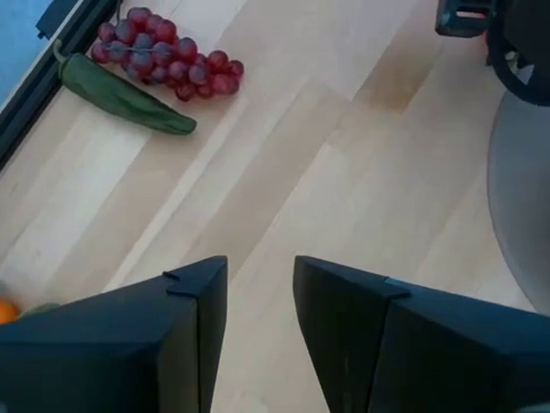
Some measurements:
The picture puts the green vegetable at <128, 96> at a depth of 33.4 centimeters.
Physically, the green vegetable at <128, 96> is about 13.4 centimeters in length.
To grasp the green vegetable at <128, 96>, the gripper must open about 3.4 centimeters.
